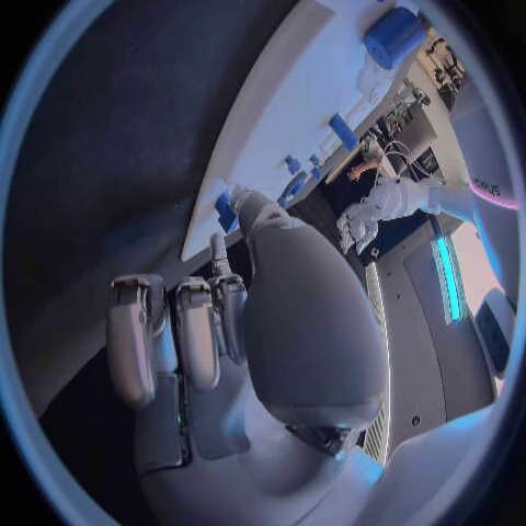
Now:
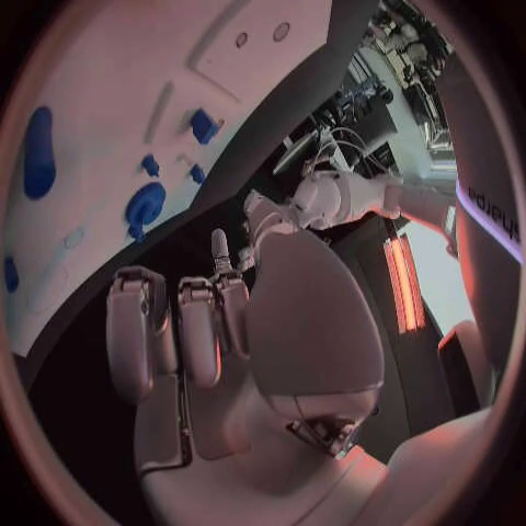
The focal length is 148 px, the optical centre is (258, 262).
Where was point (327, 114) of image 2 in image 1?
[375, 127]
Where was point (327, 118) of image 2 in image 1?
[375, 130]
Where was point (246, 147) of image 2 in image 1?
[332, 158]
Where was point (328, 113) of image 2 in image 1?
[378, 128]
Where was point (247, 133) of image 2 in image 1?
[338, 149]
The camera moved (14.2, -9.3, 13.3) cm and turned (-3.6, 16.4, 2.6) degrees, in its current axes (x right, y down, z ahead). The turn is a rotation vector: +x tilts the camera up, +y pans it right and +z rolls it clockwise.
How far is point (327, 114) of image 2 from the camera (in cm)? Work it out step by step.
Same point in image 1: (375, 127)
Lens distortion: too large to triangulate
Depth ≈ 53.8 cm
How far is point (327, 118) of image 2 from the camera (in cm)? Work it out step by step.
Same point in image 1: (375, 130)
Lens distortion: too large to triangulate
Depth ≈ 54.9 cm
